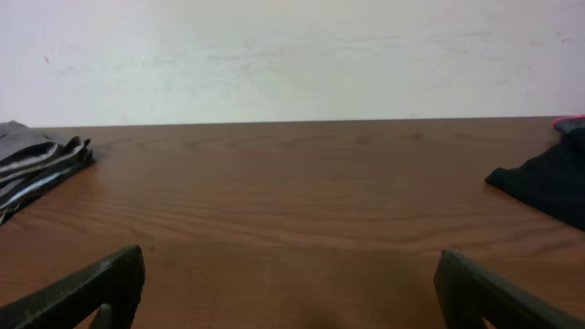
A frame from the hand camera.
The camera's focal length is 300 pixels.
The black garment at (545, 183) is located 41.4 cm from the end effector's fingertips.
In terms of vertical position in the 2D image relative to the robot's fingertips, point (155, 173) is further up.
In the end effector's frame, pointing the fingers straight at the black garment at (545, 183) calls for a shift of 31.3 cm to the right and 10.2 cm down.
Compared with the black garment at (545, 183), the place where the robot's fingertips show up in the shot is lower.
